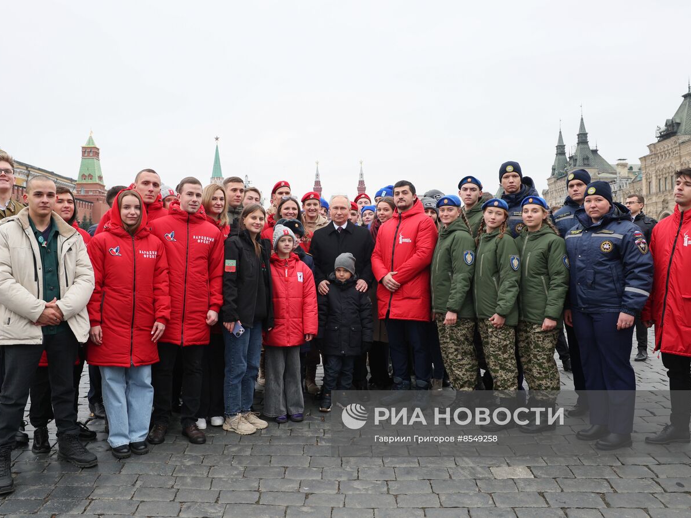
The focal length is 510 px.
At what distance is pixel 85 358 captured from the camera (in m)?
4.69

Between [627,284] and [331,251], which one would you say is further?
[331,251]

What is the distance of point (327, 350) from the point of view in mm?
5832

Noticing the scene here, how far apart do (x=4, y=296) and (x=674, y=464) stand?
5511 mm

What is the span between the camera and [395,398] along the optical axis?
593 cm

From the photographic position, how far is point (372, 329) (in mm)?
6055

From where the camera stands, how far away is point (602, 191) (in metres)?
4.92

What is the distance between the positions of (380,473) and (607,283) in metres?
2.72

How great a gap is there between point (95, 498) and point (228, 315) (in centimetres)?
189

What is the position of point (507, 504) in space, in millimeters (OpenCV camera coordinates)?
(1121, 1702, 3567)

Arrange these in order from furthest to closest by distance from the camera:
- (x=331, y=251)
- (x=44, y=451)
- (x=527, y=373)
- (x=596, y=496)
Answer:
(x=331, y=251) > (x=527, y=373) > (x=44, y=451) > (x=596, y=496)

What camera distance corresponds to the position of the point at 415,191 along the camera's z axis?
618cm

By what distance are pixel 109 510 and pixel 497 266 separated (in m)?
4.06

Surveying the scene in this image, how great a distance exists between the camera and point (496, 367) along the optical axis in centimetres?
533

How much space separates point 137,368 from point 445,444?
9.62ft

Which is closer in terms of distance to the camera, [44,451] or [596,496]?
[596,496]

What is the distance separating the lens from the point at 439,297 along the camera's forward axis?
5.65 m

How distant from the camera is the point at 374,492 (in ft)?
12.3

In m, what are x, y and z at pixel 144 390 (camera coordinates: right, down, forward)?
(-1.86, 1.22, 4.68)

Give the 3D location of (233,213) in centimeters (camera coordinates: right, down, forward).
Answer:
(-133, -54, 602)

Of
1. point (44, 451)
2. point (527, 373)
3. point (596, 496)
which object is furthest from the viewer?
point (527, 373)

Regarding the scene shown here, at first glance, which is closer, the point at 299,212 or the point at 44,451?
the point at 44,451

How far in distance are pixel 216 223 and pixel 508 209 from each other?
3.50 m
